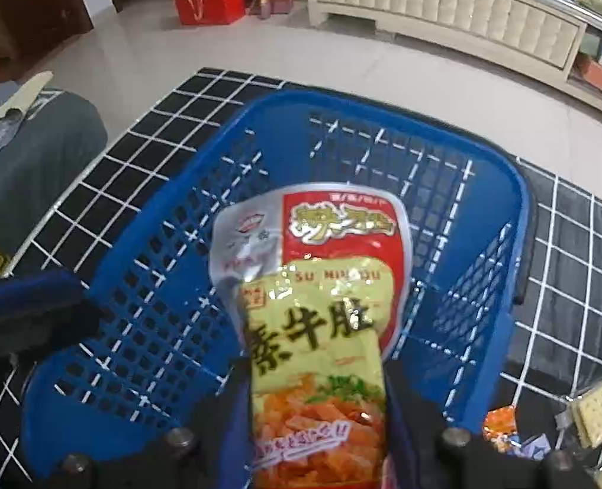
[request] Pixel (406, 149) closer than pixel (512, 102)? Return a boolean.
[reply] True
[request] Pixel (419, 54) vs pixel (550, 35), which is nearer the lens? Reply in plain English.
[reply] In the comparison between pixel (419, 54) and pixel (550, 35), the closer to the camera is pixel (550, 35).
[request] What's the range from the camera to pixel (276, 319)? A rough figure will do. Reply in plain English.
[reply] From the viewpoint of this photo, pixel (276, 319) is 4 inches away.
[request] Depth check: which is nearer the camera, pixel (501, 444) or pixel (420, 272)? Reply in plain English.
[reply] Looking at pixel (501, 444) and pixel (420, 272), the camera sits closer to pixel (501, 444).
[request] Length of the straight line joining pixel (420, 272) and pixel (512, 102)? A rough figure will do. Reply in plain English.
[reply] The distance separating pixel (420, 272) and pixel (512, 102) is roughly 46 inches.
